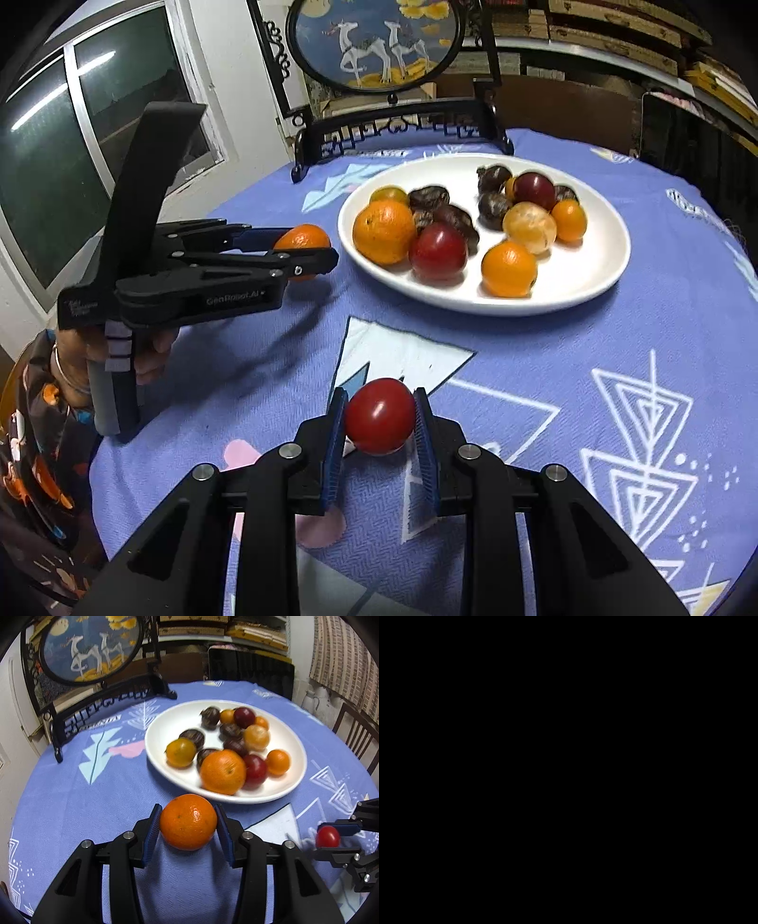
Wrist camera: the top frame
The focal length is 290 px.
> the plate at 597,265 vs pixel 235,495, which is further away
plate at 597,265
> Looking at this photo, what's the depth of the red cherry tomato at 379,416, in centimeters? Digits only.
10.1
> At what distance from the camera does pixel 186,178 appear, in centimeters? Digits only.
100.6
